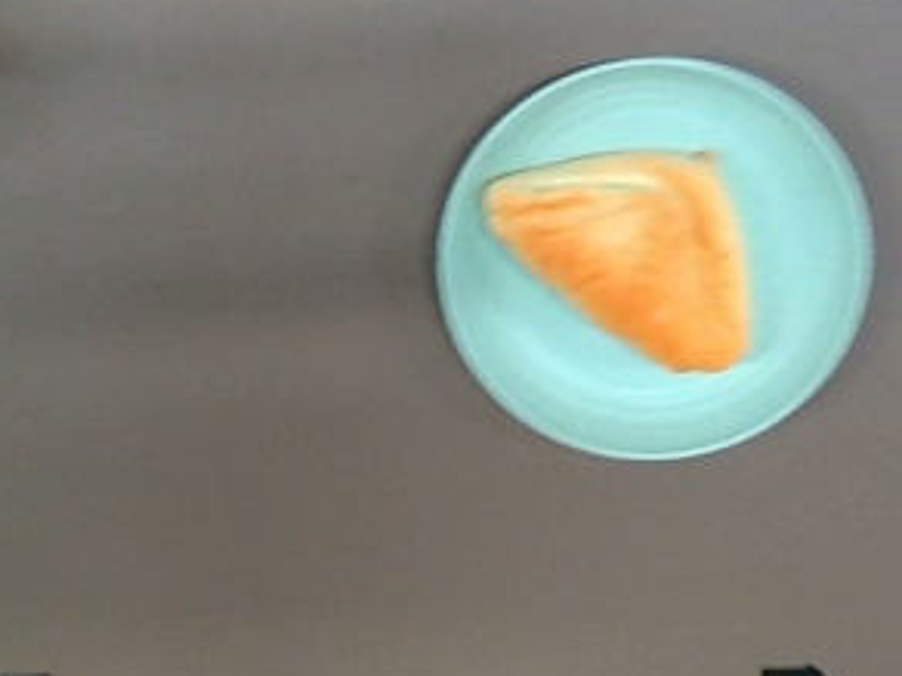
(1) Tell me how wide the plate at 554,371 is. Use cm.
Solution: 20.6
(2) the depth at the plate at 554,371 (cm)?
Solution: 59.1
